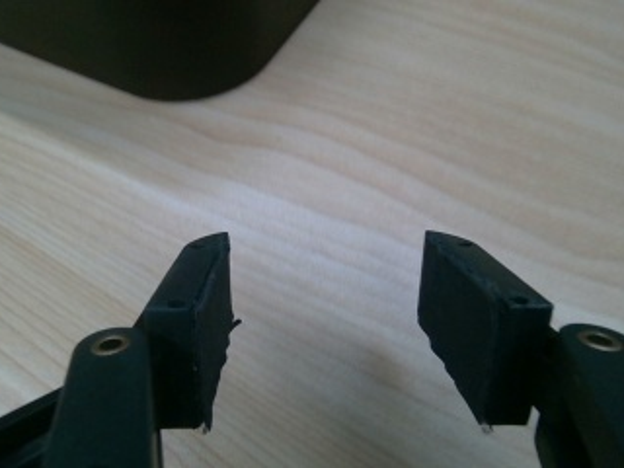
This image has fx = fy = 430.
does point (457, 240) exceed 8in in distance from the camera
nope
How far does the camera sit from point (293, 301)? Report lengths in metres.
0.131m
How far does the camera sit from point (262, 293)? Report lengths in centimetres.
13.2cm
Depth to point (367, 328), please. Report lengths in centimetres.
12.7cm
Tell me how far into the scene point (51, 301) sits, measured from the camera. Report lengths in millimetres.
128mm
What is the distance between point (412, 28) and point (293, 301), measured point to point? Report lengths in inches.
5.7in
